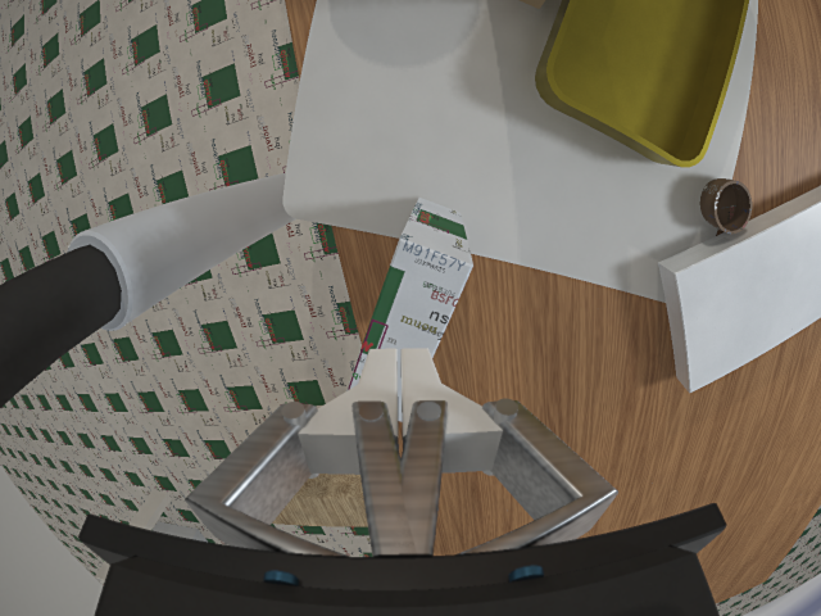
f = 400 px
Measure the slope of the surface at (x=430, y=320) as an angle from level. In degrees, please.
0°.

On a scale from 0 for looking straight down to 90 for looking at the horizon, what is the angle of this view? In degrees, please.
23°.

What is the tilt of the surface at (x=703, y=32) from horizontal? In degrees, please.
0°.

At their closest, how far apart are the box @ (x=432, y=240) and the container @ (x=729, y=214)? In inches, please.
7in.

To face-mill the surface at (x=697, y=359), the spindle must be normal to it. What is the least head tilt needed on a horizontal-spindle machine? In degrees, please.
90°.

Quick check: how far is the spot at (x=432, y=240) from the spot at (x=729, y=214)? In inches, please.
9in.

